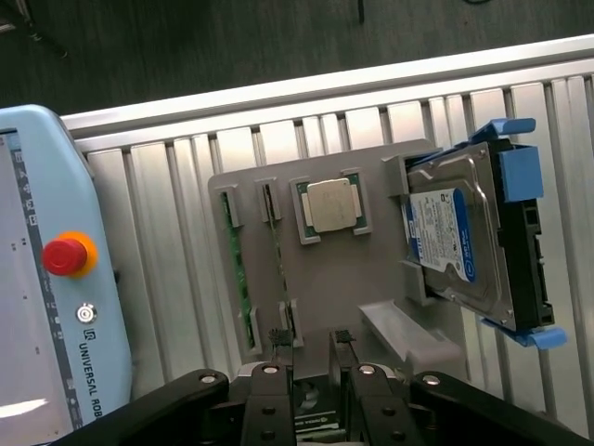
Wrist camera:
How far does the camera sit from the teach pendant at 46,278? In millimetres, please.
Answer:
299 mm
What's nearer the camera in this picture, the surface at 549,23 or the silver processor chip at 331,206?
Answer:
The silver processor chip at 331,206
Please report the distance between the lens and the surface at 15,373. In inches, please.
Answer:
12.0 in
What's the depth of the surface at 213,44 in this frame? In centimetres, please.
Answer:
116.4 cm
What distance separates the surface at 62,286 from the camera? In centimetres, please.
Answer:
29.6 cm
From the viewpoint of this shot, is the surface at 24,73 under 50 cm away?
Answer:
No
